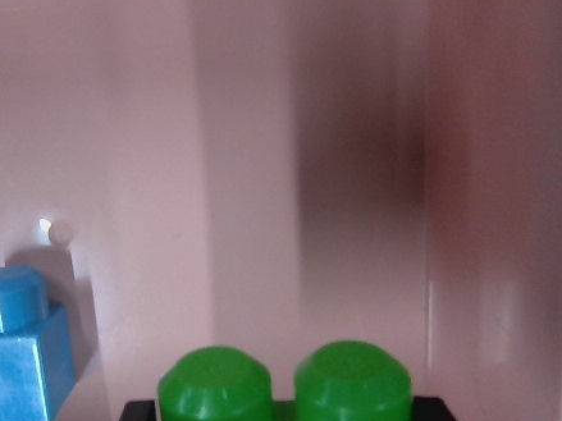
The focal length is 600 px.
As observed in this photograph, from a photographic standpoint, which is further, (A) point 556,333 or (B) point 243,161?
(B) point 243,161

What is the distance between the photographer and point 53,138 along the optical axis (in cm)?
23.6

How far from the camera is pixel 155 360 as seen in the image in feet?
0.84

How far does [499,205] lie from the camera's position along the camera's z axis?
19.1 cm

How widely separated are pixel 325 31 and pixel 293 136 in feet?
0.14

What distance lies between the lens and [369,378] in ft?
0.43

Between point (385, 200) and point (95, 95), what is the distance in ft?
0.41

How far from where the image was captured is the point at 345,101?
239mm

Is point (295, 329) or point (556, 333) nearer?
point (556, 333)

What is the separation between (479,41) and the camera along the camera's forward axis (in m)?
0.20

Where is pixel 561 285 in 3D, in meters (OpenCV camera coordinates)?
(0.073, 0.020, 0.160)

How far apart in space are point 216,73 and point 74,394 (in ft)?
0.50

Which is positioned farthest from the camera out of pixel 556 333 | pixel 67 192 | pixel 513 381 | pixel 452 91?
pixel 67 192

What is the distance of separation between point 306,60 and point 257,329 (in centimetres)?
11.4

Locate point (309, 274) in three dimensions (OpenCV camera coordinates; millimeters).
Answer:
(12, 27, 252)

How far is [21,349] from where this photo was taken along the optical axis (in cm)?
22.0

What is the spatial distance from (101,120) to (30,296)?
2.95 inches

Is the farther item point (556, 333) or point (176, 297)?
point (176, 297)

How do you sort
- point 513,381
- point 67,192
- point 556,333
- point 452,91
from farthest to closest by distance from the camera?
point 67,192, point 452,91, point 513,381, point 556,333

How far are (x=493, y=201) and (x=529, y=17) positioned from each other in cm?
5.7

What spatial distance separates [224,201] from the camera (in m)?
0.24

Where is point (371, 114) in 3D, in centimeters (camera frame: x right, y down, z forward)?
(3.6, -3.8, 24.1)

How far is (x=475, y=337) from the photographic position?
8.43 inches
